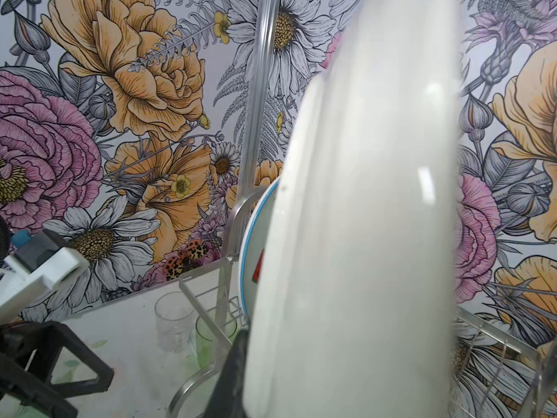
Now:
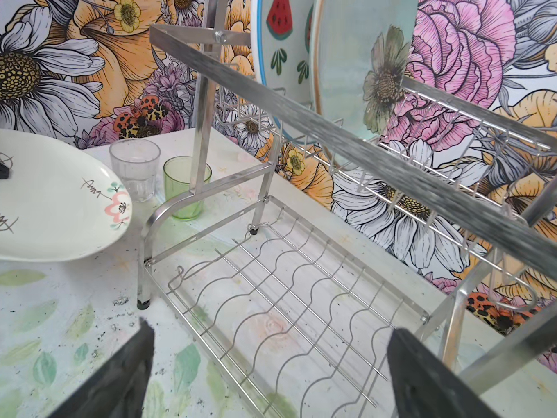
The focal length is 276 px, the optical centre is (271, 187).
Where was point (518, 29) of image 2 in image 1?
[498, 202]
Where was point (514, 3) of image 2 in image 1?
[488, 181]
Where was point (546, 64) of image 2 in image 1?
[533, 233]
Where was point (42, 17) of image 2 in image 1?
[121, 202]
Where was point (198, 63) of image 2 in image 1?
[205, 319]
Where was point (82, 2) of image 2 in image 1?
[149, 186]
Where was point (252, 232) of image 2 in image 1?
hidden
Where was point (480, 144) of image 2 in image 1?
[492, 301]
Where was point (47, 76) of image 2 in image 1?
[118, 239]
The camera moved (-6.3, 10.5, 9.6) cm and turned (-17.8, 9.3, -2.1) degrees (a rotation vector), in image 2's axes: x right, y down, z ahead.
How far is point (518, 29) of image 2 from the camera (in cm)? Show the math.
Match in image 1: (498, 202)
Lens distortion: small, but non-square pixels can throw off triangulation
Estimated depth ≈ 41.6 cm
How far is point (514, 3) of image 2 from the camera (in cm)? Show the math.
Match in image 1: (488, 181)
Lens distortion: small, but non-square pixels can throw off triangulation
Estimated depth ≈ 41.1 cm
